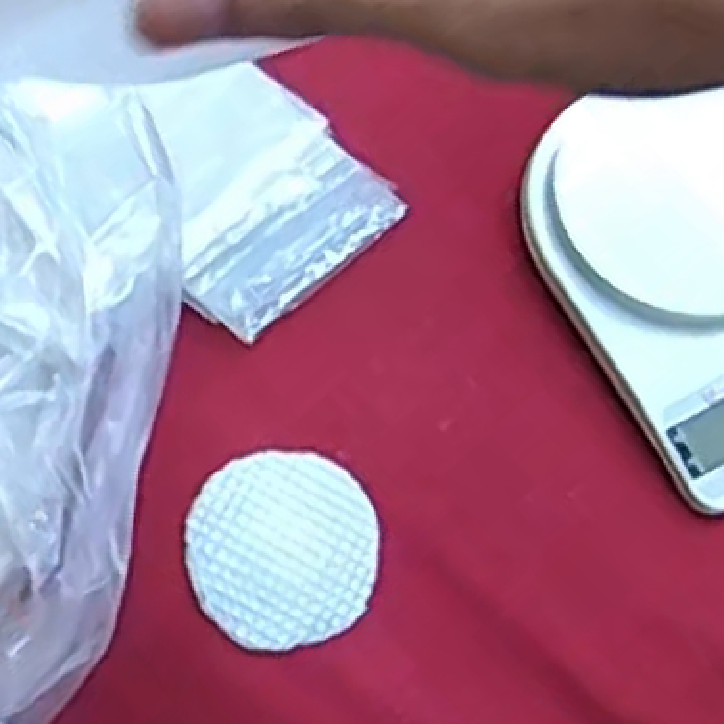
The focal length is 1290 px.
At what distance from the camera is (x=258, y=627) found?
1.713 feet

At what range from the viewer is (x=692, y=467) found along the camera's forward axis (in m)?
0.55

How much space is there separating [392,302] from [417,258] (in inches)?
0.90

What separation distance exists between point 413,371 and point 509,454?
0.176 ft

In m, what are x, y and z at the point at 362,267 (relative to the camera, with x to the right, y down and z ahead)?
(0.000, -0.042, 0.573)

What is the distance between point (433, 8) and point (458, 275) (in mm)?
366

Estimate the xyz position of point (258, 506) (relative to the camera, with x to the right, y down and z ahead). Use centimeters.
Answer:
(-4.4, 5.9, 53.8)

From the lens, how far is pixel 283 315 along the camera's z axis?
56.1 cm

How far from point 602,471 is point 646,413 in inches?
1.25

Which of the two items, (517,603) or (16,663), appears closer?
(16,663)

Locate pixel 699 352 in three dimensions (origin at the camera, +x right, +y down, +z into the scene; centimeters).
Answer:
(14.2, -0.5, 55.8)

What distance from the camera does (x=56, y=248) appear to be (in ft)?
1.29

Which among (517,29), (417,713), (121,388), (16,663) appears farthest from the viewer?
(417,713)

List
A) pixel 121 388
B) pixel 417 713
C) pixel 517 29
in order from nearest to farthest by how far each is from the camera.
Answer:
pixel 517 29, pixel 121 388, pixel 417 713

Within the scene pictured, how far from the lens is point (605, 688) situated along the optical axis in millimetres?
532

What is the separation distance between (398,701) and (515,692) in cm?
4.7

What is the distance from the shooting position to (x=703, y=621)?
0.55m

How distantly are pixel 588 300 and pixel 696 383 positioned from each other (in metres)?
0.06

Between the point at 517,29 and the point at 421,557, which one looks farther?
the point at 421,557

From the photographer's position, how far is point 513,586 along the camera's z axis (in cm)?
54.1

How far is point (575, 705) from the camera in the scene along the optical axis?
528 mm

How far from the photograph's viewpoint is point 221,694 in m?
0.52

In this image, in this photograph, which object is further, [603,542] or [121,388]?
[603,542]
